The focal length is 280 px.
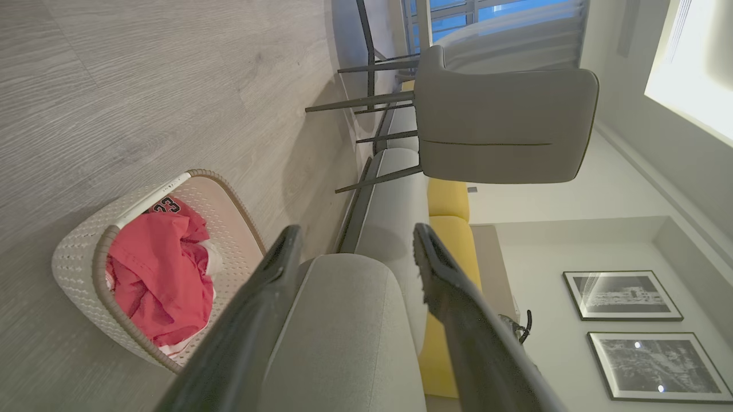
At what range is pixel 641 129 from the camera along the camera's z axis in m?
2.908

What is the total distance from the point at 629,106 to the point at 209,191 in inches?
168.03

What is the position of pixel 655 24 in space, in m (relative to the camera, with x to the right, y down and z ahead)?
(2.816, -1.661, 2.514)

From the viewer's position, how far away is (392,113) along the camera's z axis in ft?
7.709

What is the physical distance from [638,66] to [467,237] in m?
2.864

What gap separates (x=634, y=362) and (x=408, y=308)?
197.1cm

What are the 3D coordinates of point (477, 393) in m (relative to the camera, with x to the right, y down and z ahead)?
(0.025, 0.045, 0.061)

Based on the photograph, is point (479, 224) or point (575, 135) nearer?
point (575, 135)

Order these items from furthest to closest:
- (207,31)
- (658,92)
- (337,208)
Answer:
(658,92), (337,208), (207,31)

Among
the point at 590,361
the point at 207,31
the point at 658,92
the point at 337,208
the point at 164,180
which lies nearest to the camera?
the point at 164,180

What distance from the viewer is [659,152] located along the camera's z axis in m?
2.714

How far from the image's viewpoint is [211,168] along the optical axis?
60.5cm

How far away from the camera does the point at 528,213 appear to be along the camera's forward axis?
2.629m

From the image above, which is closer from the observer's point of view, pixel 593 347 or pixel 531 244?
pixel 593 347

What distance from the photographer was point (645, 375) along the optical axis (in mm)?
1691

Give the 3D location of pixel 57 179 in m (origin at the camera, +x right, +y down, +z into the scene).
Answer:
(-0.406, -0.022, 0.350)

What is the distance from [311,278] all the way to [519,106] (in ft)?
2.635

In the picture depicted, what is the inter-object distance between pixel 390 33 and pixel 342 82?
1.845 meters

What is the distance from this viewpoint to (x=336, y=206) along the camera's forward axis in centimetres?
127.9

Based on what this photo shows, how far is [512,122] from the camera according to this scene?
2.925 ft

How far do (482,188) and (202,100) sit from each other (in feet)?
9.477

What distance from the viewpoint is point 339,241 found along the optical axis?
1264mm

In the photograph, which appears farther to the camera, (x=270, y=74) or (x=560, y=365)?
(x=560, y=365)
